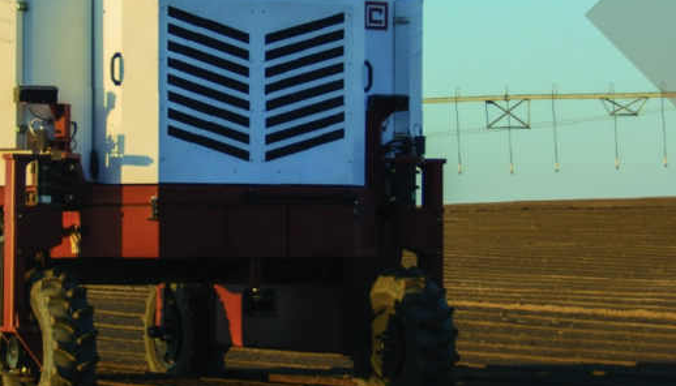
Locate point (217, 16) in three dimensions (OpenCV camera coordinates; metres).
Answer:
(-0.88, -1.29, 12.70)

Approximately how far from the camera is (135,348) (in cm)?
1854

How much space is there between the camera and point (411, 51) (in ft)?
46.3

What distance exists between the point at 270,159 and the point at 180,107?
0.79 meters

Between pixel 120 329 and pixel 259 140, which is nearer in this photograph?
pixel 259 140

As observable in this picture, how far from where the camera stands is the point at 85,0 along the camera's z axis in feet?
42.6

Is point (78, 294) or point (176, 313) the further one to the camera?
point (176, 313)

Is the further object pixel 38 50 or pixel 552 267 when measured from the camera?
pixel 552 267

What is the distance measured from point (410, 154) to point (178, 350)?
364 centimetres

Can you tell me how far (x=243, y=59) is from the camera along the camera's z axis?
503 inches

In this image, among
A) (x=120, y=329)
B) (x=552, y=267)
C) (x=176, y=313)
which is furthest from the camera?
(x=552, y=267)

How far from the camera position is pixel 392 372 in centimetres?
1321

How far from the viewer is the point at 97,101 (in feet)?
42.4

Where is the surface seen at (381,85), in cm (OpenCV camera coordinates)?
(34, -85, 1387)

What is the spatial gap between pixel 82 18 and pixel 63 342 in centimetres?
252

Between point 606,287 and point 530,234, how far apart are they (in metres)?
17.3

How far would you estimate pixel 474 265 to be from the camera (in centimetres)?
3304

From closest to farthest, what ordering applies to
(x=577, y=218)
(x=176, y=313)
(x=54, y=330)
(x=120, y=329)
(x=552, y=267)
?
(x=54, y=330) → (x=176, y=313) → (x=120, y=329) → (x=552, y=267) → (x=577, y=218)

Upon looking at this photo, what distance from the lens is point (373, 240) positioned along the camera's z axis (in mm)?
13324

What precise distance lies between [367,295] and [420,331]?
1.24 metres

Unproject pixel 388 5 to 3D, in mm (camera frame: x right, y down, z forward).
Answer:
(396, -1476, 13810)

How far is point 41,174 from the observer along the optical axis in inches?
492

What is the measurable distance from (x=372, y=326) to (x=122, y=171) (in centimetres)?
230
